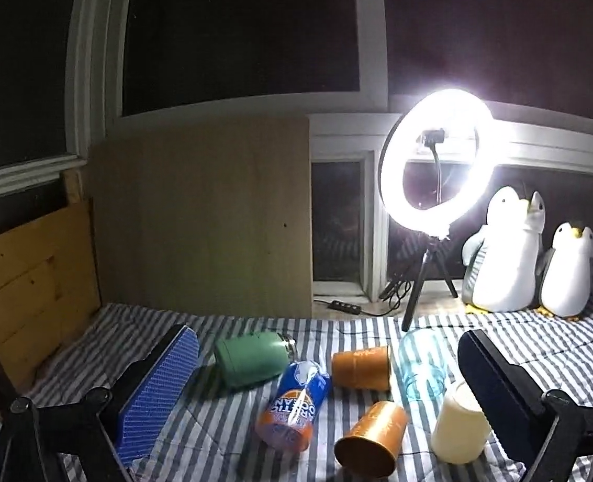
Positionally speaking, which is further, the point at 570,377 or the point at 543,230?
the point at 543,230

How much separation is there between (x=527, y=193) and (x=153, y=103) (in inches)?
35.25

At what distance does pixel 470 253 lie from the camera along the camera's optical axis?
652 mm

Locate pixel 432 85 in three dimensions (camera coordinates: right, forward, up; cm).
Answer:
(29.7, 61.2, 35.0)

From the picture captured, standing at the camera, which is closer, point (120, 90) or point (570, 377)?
point (570, 377)

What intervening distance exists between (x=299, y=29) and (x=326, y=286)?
1.996 ft

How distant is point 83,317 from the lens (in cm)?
66.5

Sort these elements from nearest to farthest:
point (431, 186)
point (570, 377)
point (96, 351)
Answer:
point (570, 377)
point (96, 351)
point (431, 186)

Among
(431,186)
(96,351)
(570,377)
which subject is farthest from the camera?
(431,186)

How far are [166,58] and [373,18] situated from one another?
0.496 m

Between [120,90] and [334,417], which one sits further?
[120,90]

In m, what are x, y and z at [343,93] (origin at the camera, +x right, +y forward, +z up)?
(0.091, 0.608, 0.304)

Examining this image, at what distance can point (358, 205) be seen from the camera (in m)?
0.728

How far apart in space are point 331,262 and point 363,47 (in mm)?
505

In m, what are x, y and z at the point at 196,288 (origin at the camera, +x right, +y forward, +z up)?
(-0.223, 0.688, -0.105)

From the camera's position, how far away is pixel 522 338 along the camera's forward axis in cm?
49.6

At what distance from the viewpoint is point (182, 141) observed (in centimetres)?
65.6

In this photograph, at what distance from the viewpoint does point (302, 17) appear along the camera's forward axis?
0.581 m

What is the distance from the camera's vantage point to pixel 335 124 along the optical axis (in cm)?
62.0

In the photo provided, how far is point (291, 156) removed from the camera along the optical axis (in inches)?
24.57

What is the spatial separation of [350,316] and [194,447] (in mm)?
434

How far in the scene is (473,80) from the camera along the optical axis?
1.931 ft

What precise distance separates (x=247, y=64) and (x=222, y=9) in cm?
16.8
